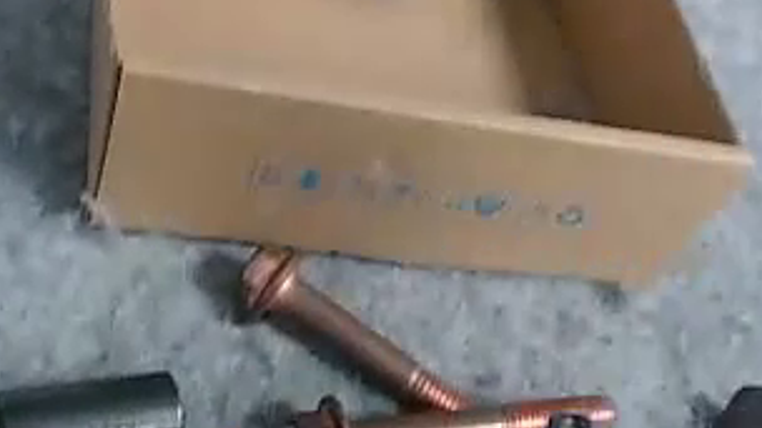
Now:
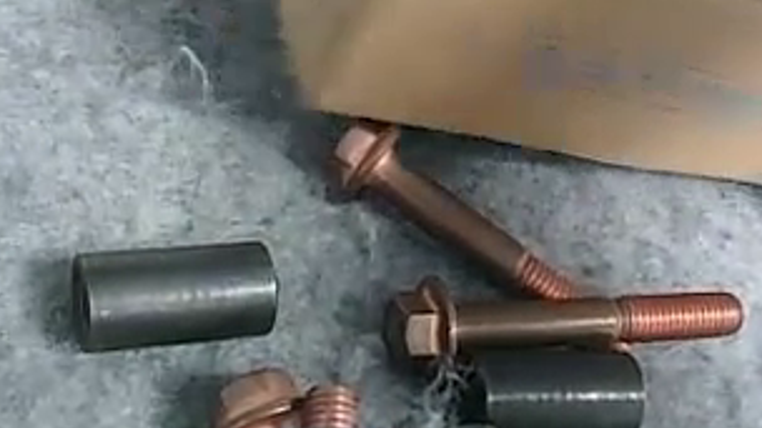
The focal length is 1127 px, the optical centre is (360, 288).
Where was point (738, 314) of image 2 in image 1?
[613, 414]
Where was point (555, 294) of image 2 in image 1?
[447, 404]
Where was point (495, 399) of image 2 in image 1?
out of view
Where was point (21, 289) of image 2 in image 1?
out of view
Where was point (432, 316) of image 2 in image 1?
out of view
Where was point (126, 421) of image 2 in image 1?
out of view
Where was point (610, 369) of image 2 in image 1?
out of view
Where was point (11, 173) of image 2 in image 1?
out of view
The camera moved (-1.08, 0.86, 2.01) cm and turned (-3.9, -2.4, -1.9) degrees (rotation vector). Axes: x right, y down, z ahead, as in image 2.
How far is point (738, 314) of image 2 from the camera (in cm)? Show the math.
Match in image 1: (613, 414)
Lens distortion: small
With the camera's turn undone = (613, 414) rotated by (3.9, 2.4, 1.9) degrees = (658, 347)
Parallax in x = 658 - 738 = -80 px
Pixels from centre = 658 - 360 = 298 px
Depth = (focal length * move right - pixels from centre * move ahead) / parallax = (1127 * (-1.08) - 298 * 2.01) / (-80) = (-1217.16 - 598.98) / (-80) = -1816.14 / (-80) = 22.7 cm
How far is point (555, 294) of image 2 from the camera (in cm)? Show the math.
Match in image 1: (447, 404)
Lens distortion: small
With the camera's turn undone = (447, 404) rotated by (3.9, 2.4, 1.9) degrees = (492, 331)
Parallax in x = 492 - 555 = -63 px
Pixels from centre = 492 - 360 = 132 px
Depth = (focal length * move right - pixels from centre * move ahead) / parallax = (1127 * (-1.08) - 132 * 2.01) / (-63) = (-1217.16 - 265.32) / (-63) = -1482.48 / (-63) = 23.5 cm
